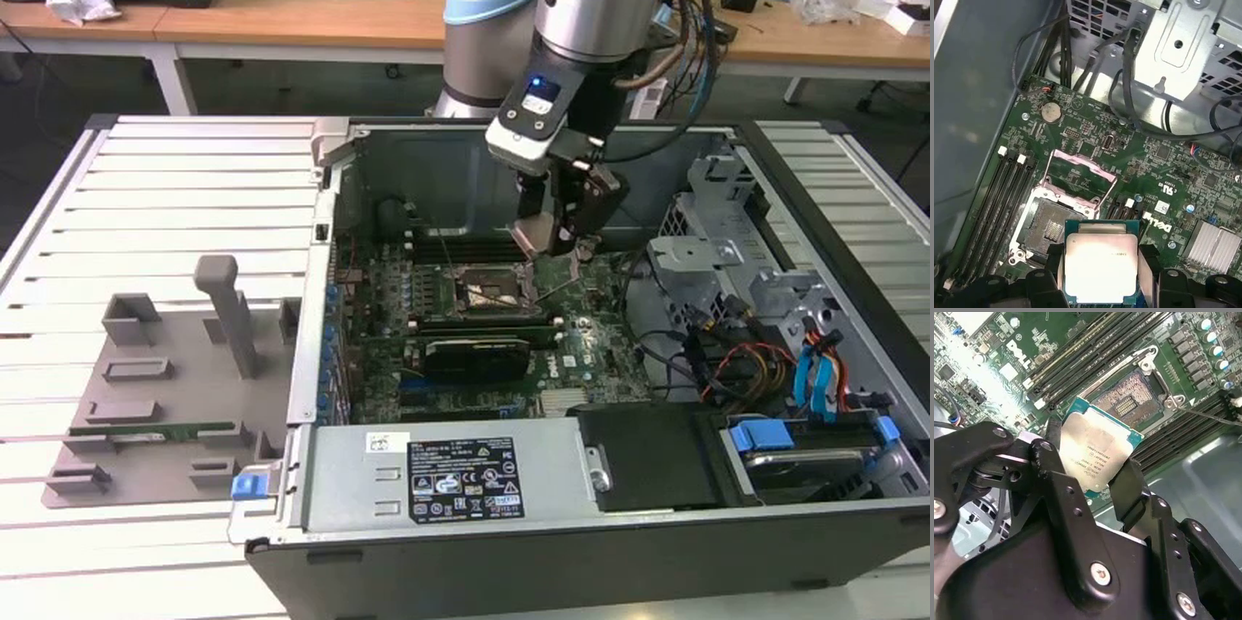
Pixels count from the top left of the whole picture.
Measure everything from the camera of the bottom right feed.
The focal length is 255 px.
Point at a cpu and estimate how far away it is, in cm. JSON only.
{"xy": [1101, 454], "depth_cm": 14.7}
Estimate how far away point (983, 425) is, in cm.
10.3
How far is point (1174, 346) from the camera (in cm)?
23.0
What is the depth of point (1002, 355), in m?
0.23
